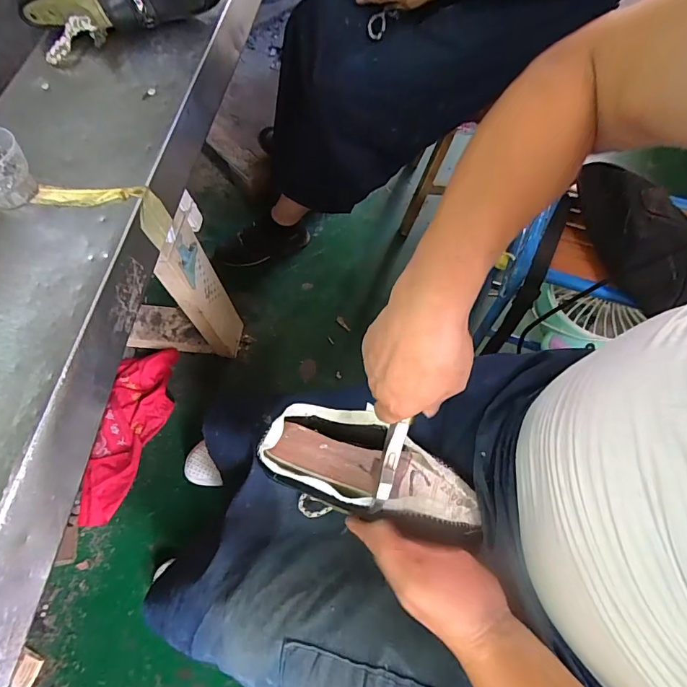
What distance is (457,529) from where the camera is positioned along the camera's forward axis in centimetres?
38.2

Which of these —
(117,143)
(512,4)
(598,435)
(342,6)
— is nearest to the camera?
(598,435)

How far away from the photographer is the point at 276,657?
398 millimetres

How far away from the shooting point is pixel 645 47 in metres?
0.257

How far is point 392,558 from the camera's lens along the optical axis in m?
0.327

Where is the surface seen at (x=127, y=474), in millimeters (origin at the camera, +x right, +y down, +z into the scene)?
(-501, 304, 973)

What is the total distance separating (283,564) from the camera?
459 mm

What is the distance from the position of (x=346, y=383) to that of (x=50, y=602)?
0.784 metres

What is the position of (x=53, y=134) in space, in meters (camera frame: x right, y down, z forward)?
(-0.315, -0.227, 0.456)

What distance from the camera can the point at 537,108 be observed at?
28.7cm

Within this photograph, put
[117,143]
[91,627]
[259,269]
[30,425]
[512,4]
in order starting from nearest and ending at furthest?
[30,425], [117,143], [512,4], [91,627], [259,269]

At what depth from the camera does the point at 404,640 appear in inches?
14.70

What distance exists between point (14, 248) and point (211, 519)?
75.1 centimetres

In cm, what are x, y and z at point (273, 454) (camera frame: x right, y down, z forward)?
(-7.1, 11.2, 42.2)

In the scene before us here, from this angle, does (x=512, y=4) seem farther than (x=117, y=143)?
Yes

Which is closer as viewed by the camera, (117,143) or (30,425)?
(30,425)

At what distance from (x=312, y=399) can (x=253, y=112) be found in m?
0.950

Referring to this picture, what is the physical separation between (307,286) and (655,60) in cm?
94.8

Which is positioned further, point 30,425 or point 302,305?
point 302,305

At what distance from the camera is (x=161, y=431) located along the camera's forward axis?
3.314ft

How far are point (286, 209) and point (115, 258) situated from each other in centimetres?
72.3

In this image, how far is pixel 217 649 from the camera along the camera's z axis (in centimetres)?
42.8

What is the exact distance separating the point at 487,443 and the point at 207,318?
0.640m
